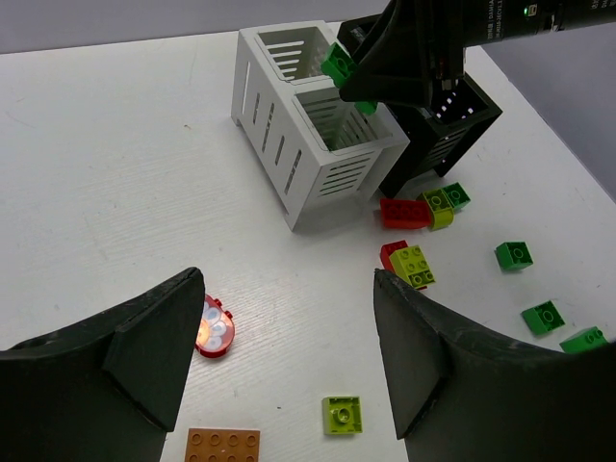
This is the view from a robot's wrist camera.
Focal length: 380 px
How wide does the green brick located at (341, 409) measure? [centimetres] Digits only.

3.6

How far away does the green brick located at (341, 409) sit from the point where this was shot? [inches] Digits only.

14.1

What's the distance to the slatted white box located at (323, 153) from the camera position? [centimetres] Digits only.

34.6

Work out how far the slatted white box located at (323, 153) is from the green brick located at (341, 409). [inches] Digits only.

9.5

